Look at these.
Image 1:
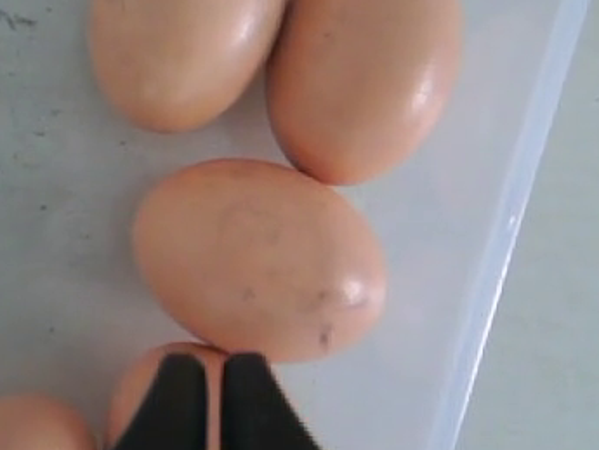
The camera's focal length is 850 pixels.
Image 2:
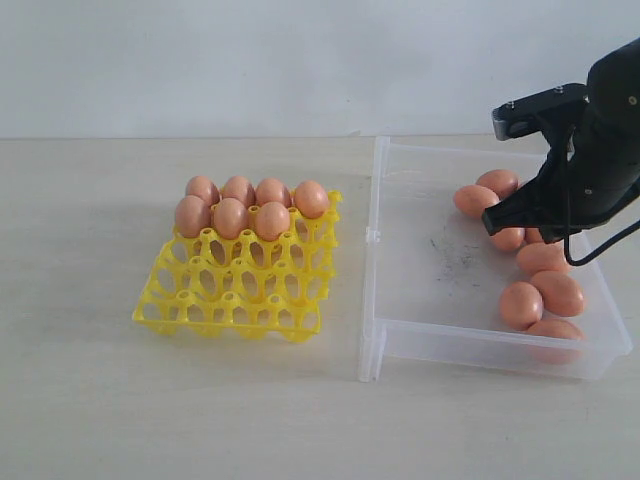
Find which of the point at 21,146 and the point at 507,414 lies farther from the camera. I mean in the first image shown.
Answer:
The point at 507,414.
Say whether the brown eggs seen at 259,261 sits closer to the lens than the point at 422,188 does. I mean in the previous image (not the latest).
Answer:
Yes
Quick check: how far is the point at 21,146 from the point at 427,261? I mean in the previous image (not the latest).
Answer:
The distance is about 0.109 m.
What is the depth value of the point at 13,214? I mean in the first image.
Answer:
Its depth is about 0.198 m.
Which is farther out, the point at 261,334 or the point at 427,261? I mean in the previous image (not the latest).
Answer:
The point at 427,261 is further away.
